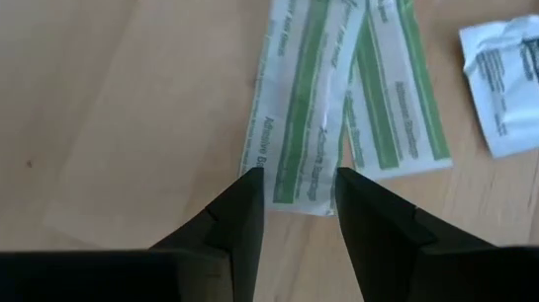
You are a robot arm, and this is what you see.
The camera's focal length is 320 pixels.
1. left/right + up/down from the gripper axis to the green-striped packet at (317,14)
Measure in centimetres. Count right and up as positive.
[0.6, 5.2]
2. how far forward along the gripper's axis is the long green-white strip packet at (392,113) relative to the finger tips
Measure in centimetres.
1.6
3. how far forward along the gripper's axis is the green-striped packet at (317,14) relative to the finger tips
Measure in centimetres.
3.2
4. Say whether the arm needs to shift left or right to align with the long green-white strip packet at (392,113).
right
